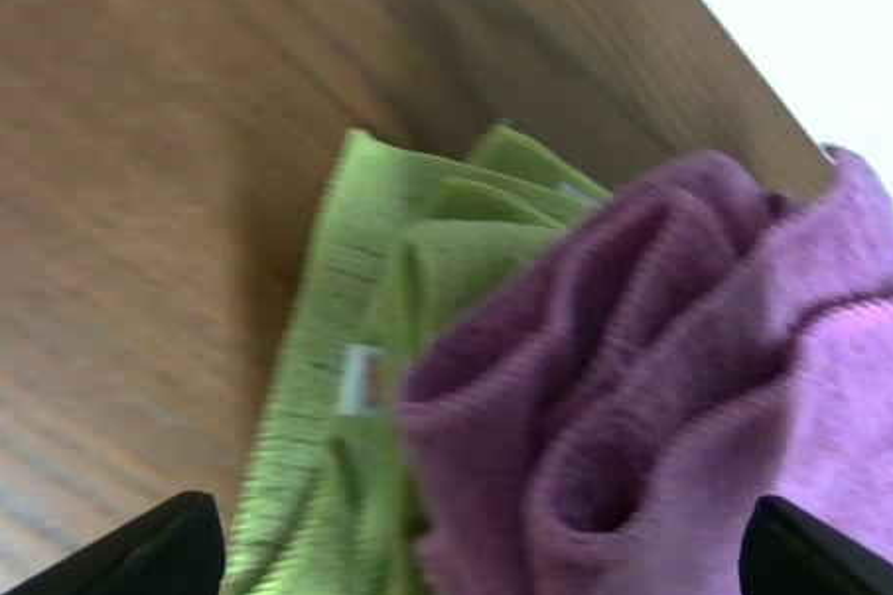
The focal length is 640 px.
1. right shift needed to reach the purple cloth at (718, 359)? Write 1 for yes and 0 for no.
1
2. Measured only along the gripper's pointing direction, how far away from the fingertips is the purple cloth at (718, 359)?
It's 4.6 centimeters.
